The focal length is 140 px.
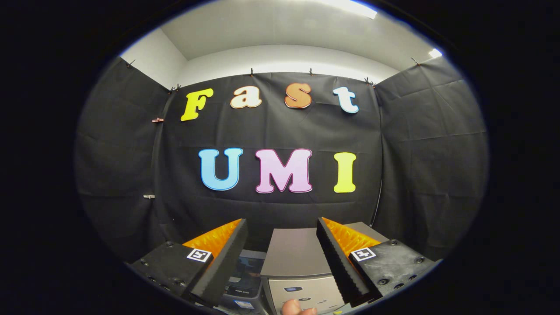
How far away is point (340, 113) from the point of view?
0.908m

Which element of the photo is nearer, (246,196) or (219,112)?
(246,196)

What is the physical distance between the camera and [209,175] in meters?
0.871

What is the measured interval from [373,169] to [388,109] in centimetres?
53.6

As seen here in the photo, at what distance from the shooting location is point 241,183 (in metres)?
0.874

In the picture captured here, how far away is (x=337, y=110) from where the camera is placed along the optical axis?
2.985ft

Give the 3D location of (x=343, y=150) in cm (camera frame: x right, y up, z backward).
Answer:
(39.7, 10.1, -89.8)

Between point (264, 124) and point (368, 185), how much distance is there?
868 mm

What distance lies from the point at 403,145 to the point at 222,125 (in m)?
1.244

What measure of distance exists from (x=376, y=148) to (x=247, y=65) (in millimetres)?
1389

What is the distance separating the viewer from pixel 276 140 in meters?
0.914

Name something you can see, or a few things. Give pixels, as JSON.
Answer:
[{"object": "small control panel", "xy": [302, 295]}, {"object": "washing machine", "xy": [302, 271]}, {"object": "small square marker", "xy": [199, 254]}, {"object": "thin dark cable", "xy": [377, 205]}]

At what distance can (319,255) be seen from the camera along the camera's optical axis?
31.5 centimetres

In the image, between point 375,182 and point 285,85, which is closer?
point 375,182

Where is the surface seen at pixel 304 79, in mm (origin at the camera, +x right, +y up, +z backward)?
(169, 776, -959)

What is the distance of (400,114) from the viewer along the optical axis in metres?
0.681

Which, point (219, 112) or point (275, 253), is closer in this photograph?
point (275, 253)

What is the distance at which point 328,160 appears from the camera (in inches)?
35.21
